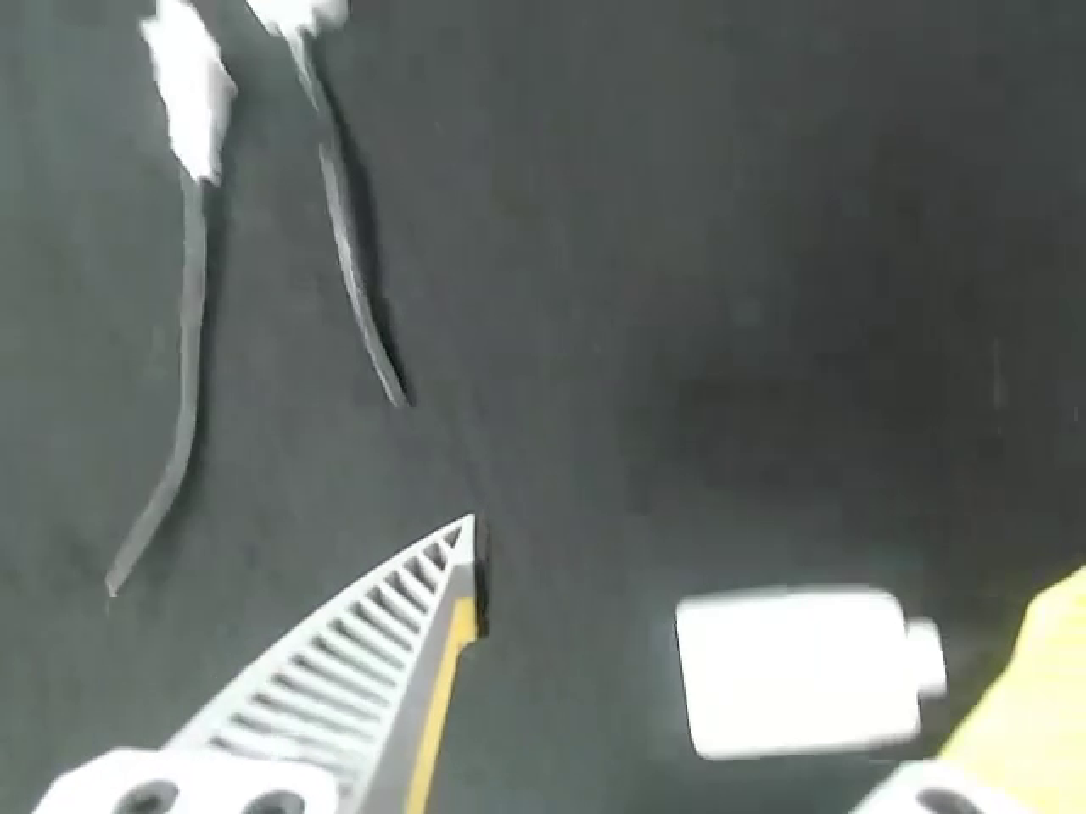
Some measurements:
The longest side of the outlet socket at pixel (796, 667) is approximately 62 millimetres.
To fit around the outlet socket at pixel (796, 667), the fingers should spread 38 millimetres.
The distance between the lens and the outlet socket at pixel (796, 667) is 188 millimetres.
